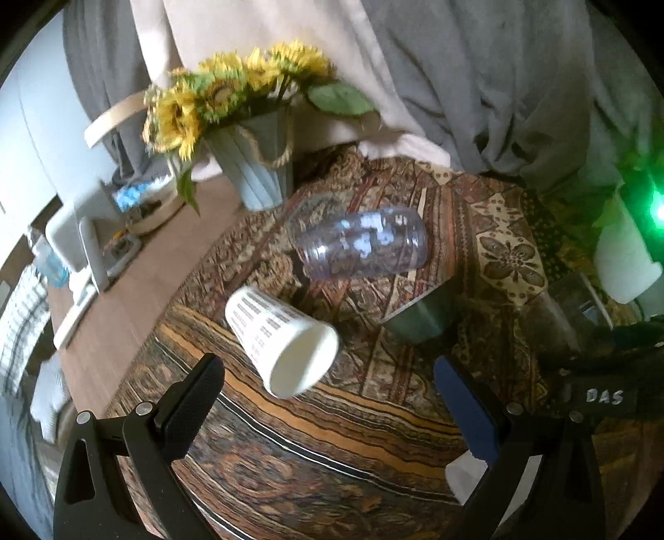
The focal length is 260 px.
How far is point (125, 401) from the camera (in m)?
0.215
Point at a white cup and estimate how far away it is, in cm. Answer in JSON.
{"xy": [291, 349], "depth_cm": 17.6}
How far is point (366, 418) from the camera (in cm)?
19.1
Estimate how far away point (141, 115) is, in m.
0.465
